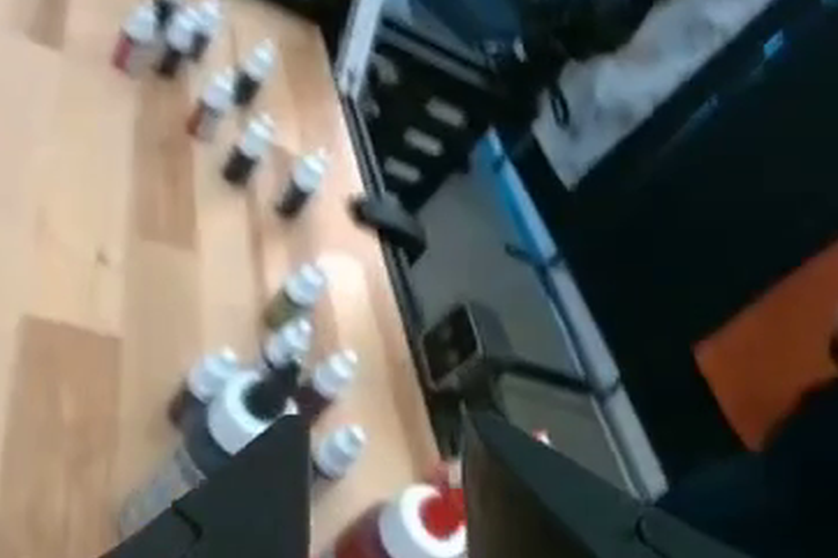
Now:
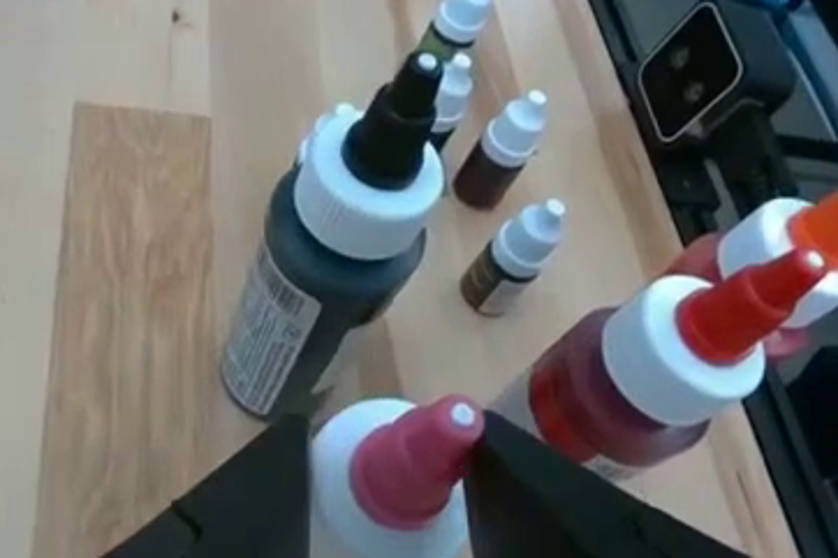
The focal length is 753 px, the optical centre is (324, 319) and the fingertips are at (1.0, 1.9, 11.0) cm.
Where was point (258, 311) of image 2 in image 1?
[167, 488]
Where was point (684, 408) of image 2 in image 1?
out of view
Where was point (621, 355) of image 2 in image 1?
[389, 532]
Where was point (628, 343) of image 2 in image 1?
[393, 525]
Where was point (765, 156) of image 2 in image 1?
[493, 403]
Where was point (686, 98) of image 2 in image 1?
[449, 360]
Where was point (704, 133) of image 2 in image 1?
[459, 385]
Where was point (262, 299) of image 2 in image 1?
[173, 482]
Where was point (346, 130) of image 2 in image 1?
[247, 384]
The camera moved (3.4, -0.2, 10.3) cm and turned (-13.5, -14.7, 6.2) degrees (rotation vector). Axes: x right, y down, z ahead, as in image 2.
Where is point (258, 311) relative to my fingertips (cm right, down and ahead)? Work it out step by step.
Same point in image 1: (167, 488)
Lens distortion: small
Without the rotation = (167, 488) rotated by (13.5, 14.7, -6.2) degrees = (373, 311)
Shift in x = 373 - 258 = 115 px
Pixels from centre = 373 - 324 = 49 px
Depth = (focal length × move right - pixels from centre × move ahead) / shift = (753 × 3.4 - 49 × 10.3) / 115 = (2560.2 - 504.7) / 115 = 2055.5 / 115 = 17.9 cm
Right of the camera = (x - centre x) × depth / focal length = (258 - 324) × 17.9 / 753 = -1.6 cm
Down from the camera = (y - centre y) × depth / focal length = (311 - 319) × 17.9 / 753 = -0.2 cm
From the fingertips = (right, down, depth) - fingertips = (-1.6, -0.2, 17.9) - (1.0, 1.9, 11.0) = (-2.6, -2.1, 6.9) cm
Is that point where the fingertips would close? no
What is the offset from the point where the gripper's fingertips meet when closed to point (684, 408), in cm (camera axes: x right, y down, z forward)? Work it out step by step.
Same point in image 1: out of view, so can't triangulate
Estimated depth ≈ 14.0 cm
Right of the camera = (x - centre x) × depth / focal length = (684 - 324) × 14.0 / 753 = 6.7 cm
Down from the camera = (y - centre y) × depth / focal length = (408 - 319) × 14.0 / 753 = 1.7 cm
From the fingertips = (right, down, depth) - fingertips = (6.7, 1.7, 14.0) - (1.0, 1.9, 11.0) = (5.7, -0.2, 3.0) cm
Is that point where the fingertips would close? no
